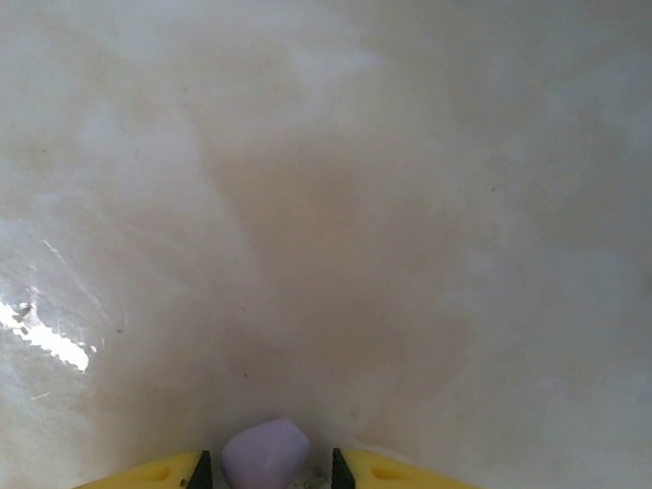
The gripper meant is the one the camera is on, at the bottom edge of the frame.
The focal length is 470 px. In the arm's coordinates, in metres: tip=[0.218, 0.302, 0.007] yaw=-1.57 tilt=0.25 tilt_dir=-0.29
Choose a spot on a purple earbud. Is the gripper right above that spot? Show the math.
Purple earbud: pixel (261, 461)
Where the gripper would land: (273, 471)
Offset right in the image ≈ -0.003 m
Offset up in the image ≈ 0.005 m
Image right, in the arm's axes = (cos(yaw), sin(yaw)) = (cos(-1.57), sin(-1.57)) = (0.001, -1.000)
Image up, in the arm's axes = (-sin(yaw), cos(yaw)) = (1.000, 0.001)
Move = offset right × image right + offset up × image up = -0.003 × (0.001, -1.000) + 0.005 × (1.000, 0.001) = (0.005, 0.003) m
New position = tip + move = (0.218, 0.302) + (0.005, 0.003) = (0.223, 0.305) m
Length of the move = √(0.005² + 0.003²) = 0.006 m
Lined up (within 0.02 m)? 0.006 < 0.02, so yes
